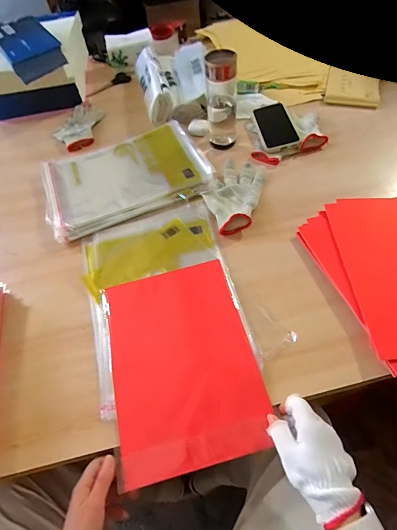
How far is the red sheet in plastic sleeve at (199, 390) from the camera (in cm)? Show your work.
Edge pixels: (147, 277), (205, 468)
Physical size across the line of sight ≈ 30.1 cm
Size in pixels = √((205 − 147)² + (468 − 277)²) = 200 px
Focal length ≈ 310 px
Depth = focal length × physical size ÷ size in pixels = 310 × 30.1 ÷ 200 = 46.7 cm
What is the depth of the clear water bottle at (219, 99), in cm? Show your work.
Edge pixels: (221, 49), (221, 149)
Physical size across the line of sight ≈ 22.2 cm
Size in pixels = 149 − 49 = 100 px
Depth = focal length × physical size ÷ size in pixels = 310 × 22.2 ÷ 100 = 68.8 cm
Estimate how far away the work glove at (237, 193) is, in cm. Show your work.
Edge pixels: (246, 162), (221, 235)
Physical size across the line of sight ≈ 15.8 cm
Size in pixels = √((246 − 221)² + (235 − 162)²) = 77 px
Depth = focal length × physical size ÷ size in pixels = 310 × 15.8 ÷ 77 = 63.6 cm
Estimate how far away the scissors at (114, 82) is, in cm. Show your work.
Edge pixels: (86, 96), (131, 78)
Physical size across the line of sight ≈ 15.1 cm
Size in pixels = √((131 − 86)² + (96 − 78)²) = 48 px
Depth = focal length × physical size ÷ size in pixels = 310 × 15.1 ÷ 48 = 97.5 cm
